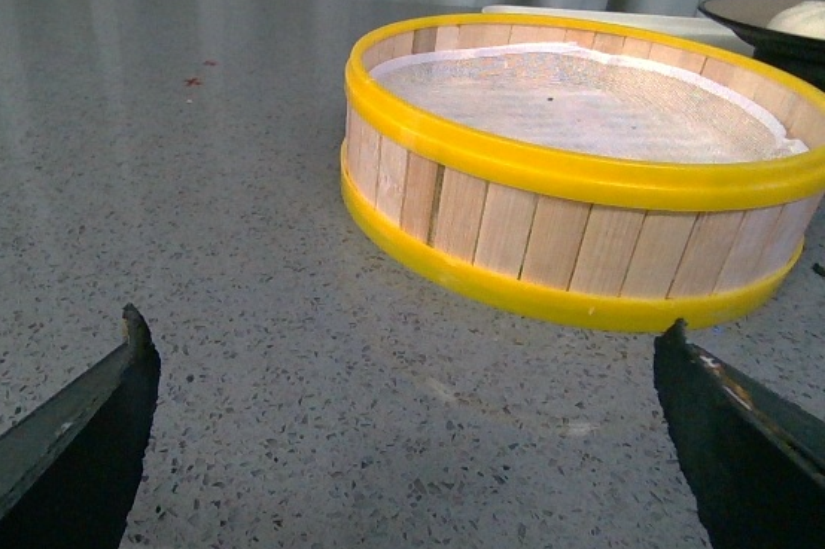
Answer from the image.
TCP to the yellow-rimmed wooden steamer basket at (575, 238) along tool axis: 100 millimetres
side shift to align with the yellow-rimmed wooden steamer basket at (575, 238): 71 millimetres right
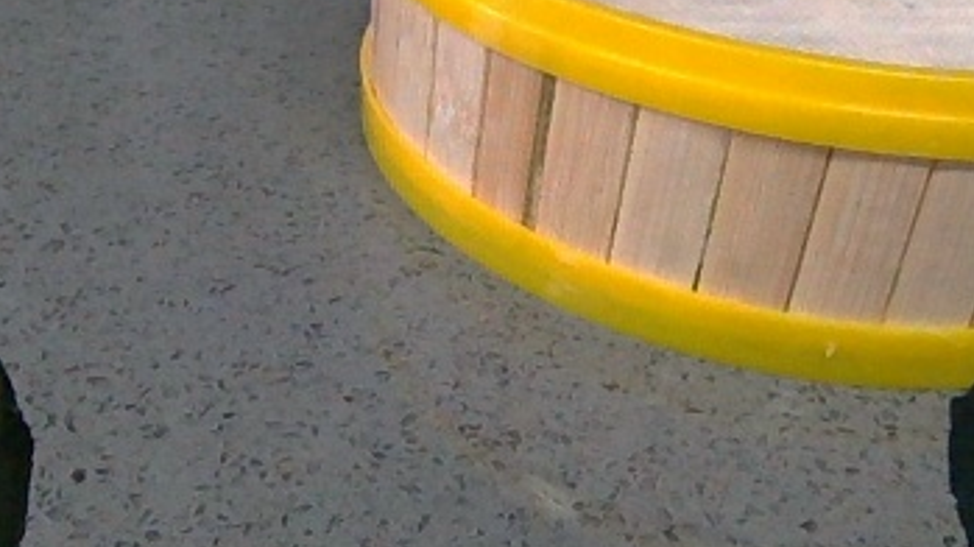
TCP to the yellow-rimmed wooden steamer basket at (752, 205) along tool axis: 103 millimetres
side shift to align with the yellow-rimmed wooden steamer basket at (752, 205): 62 millimetres right
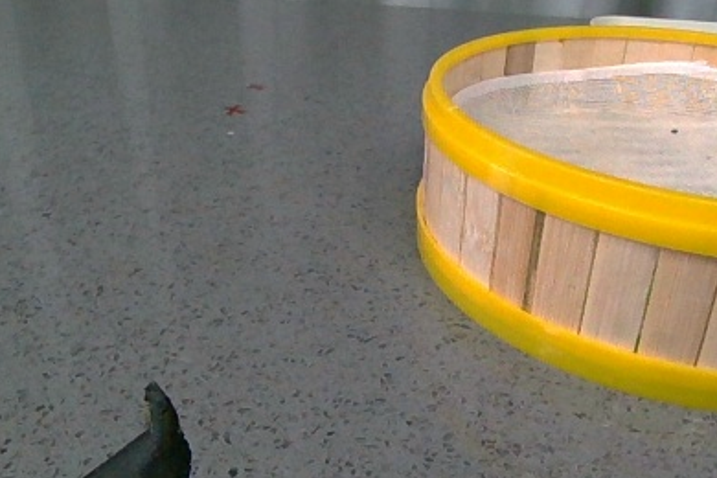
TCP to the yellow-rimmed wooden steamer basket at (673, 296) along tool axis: 104 millimetres
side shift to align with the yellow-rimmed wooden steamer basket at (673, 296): 64 millimetres right
